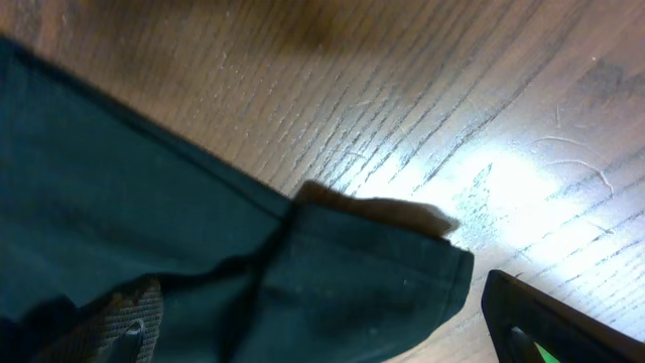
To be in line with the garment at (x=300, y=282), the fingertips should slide 10 mm left.
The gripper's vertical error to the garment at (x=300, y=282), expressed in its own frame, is 50 mm down.
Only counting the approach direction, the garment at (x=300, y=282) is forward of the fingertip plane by 63 mm.
